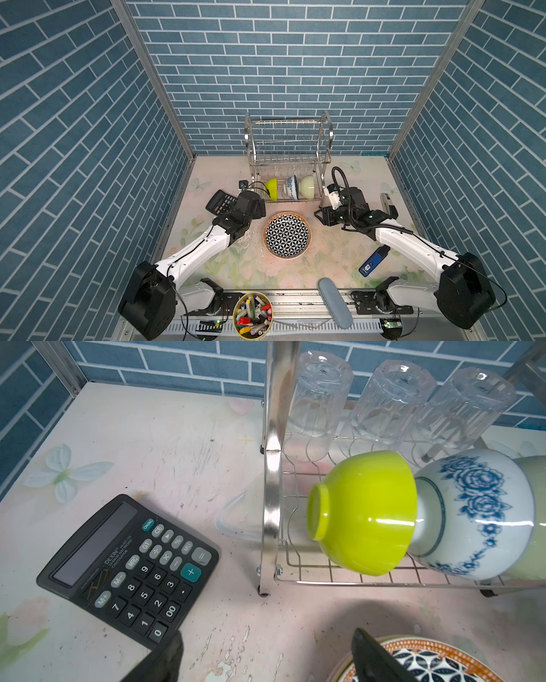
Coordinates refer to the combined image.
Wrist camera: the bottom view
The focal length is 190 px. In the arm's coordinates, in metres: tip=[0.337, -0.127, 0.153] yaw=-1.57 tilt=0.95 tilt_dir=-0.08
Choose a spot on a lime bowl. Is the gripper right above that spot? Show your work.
Lime bowl: pixel (366, 512)
Spot straight below the gripper: (250, 636)
Offset right in the picture ≈ 0.074 m
Offset up in the picture ≈ 0.073 m
Picture right, in the arm's axes = (cos(yaw), sin(yaw)) = (cos(-1.57), sin(-1.57)) = (0.001, -1.000)
Picture up, in the arm's axes = (-sin(yaw), cos(yaw)) = (1.000, 0.001)
Move = offset right × picture right + offset up × picture up = 0.074 × (0.001, -1.000) + 0.073 × (1.000, 0.001) = (0.073, -0.074) m
Goal = tip + move = (0.337, -0.127) + (0.073, -0.074) = (0.410, -0.201) m
Length of the move = √(0.073² + (-0.074)²) = 0.104 m
Lined up (within 0.02 m)? 0.104 ≥ 0.02, so no
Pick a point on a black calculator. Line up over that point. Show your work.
Black calculator: pixel (130, 566)
Spot straight below the gripper: (250, 636)
Offset right in the picture ≈ -0.142 m
Offset up in the picture ≈ 0.069 m
Picture right, in the arm's axes = (cos(yaw), sin(yaw)) = (cos(-1.57), sin(-1.57)) = (0.001, -1.000)
Picture up, in the arm's axes = (-sin(yaw), cos(yaw)) = (1.000, 0.001)
Move = offset right × picture right + offset up × picture up = -0.142 × (0.001, -1.000) + 0.069 × (1.000, 0.001) = (0.069, 0.142) m
Goal = tip + move = (0.337, -0.127) + (0.069, 0.142) = (0.406, 0.015) m
Length of the move = √(0.069² + 0.142²) = 0.158 m
Lined up already (within 0.02 m)? 0.158 ≥ 0.02, so no
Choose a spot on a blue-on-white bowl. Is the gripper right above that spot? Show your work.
Blue-on-white bowl: pixel (478, 512)
Spot straight below the gripper: (250, 636)
Offset right in the picture ≈ 0.163 m
Offset up in the picture ≈ 0.077 m
Picture right, in the arm's axes = (cos(yaw), sin(yaw)) = (cos(-1.57), sin(-1.57)) = (0.001, -1.000)
Picture up, in the arm's axes = (-sin(yaw), cos(yaw)) = (1.000, 0.001)
Move = offset right × picture right + offset up × picture up = 0.163 × (0.001, -1.000) + 0.077 × (1.000, 0.001) = (0.077, -0.163) m
Goal = tip + move = (0.337, -0.127) + (0.077, -0.163) = (0.414, -0.290) m
Length of the move = √(0.077² + (-0.163)²) = 0.180 m
Lined up (within 0.02 m)? 0.180 ≥ 0.02, so no
